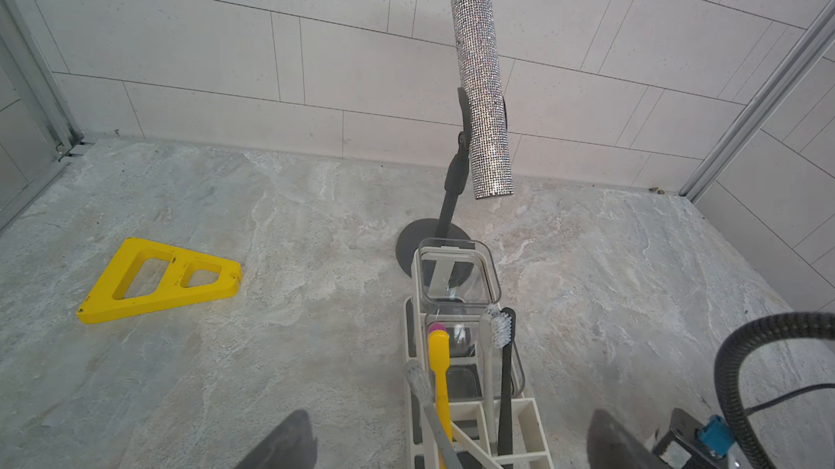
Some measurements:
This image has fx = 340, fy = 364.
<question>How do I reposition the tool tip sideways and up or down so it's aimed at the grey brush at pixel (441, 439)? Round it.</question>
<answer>Move 0 in to the left and 5 in down to align with the grey brush at pixel (441, 439).</answer>
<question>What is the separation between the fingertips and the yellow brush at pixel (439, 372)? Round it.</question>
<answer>roughly 6 in</answer>
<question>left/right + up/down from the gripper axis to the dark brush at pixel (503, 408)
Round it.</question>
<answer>Aligning the claw with the dark brush at pixel (503, 408) in the gripper's own frame takes 1 in to the right and 5 in down.</answer>
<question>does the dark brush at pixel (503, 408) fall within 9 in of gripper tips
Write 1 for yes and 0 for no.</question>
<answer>1</answer>
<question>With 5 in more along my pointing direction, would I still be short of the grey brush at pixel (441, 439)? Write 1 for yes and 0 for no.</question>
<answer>0</answer>
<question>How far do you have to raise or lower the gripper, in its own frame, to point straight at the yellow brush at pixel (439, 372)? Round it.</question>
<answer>The up/down offset of the yellow brush at pixel (439, 372) from the tool axis, in the end effector's frame, is 4 in down.</answer>
